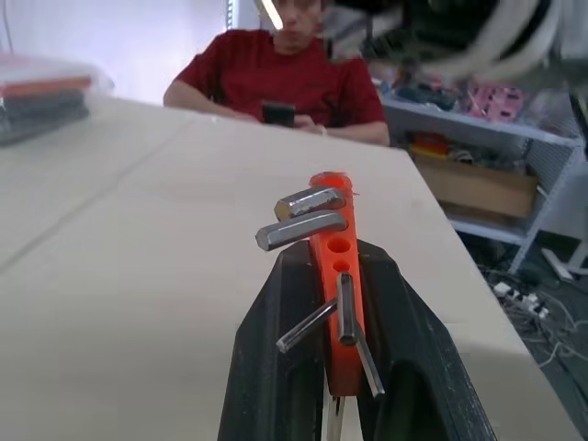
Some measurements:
Figure out whether the surface at <562, 423> or the surface at <318, 344> is nearer the camera. Reply in plain English.
Answer:
Of the surface at <562, 423> and the surface at <318, 344>, the one nearer the lens is the surface at <318, 344>.
Depth-wise, the surface at <226, 85> or the surface at <486, 16>: which comes first? Reply in plain English.
Answer:
Checking the surface at <226, 85> against the surface at <486, 16>, the one with less depth is the surface at <486, 16>.
I need the actual distance from the surface at <498, 47> to the surface at <226, 85>, not the on-screen one. Reply in plain English.
Answer:
Between the surface at <498, 47> and the surface at <226, 85>, the distance is 95.1 centimetres.
The surface at <18, 245> vs the surface at <498, 47>: is the first one farther from the camera? Yes or no?
Answer:
Yes.
distance from camera to the surface at <320, 309>? Reply in plain English.
Answer:
In this image, the depth of the surface at <320, 309> is roughly 6.6 centimetres.
